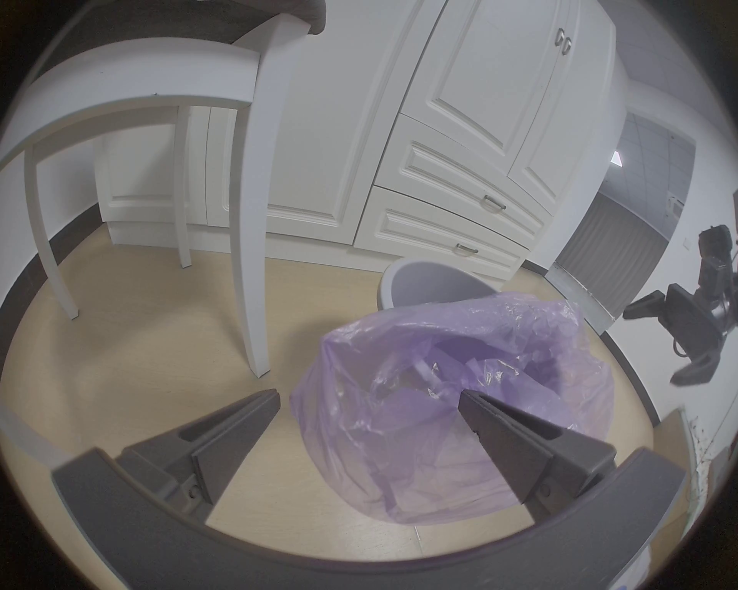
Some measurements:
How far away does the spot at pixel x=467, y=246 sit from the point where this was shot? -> Its depth is about 65.6 cm.
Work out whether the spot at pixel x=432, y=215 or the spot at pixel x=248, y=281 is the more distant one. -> I'd go with the spot at pixel x=432, y=215.
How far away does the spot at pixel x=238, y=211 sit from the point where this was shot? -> Roughly 13.2 cm.
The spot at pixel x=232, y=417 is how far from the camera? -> That's 5.8 cm.
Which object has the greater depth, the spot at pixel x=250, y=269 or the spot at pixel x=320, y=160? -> I'd go with the spot at pixel x=320, y=160.
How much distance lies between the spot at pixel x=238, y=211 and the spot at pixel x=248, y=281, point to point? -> My estimate is 7.1 cm.
